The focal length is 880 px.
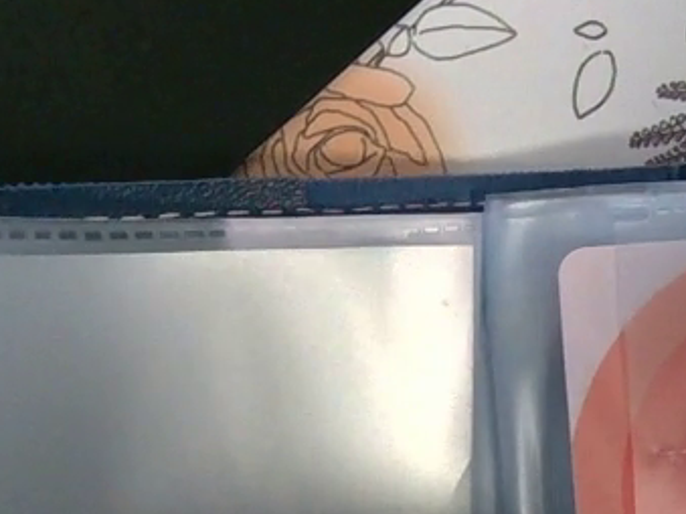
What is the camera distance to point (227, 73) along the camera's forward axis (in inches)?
3.70

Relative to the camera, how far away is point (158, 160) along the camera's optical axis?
9.3 cm

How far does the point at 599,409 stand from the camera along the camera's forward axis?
87mm

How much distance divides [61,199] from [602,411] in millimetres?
55

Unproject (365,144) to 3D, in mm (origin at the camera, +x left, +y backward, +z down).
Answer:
(-3, -96, -12)

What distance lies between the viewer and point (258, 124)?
0.094 meters

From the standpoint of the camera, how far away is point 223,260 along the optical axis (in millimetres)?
88

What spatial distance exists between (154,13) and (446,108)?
3.1cm

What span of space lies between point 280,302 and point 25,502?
2.9cm

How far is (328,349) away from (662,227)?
0.037 meters

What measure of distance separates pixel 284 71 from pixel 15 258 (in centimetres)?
3.2

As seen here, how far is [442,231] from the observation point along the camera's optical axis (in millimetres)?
92

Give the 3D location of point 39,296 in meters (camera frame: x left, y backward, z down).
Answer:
(0.026, -0.084, 0.004)

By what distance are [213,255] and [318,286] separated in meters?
0.010

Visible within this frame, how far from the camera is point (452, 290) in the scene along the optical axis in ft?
0.304

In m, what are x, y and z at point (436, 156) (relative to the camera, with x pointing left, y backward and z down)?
(-0.011, -0.098, -0.011)

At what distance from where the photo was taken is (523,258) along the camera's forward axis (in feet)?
0.301

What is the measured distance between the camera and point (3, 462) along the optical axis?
84 mm
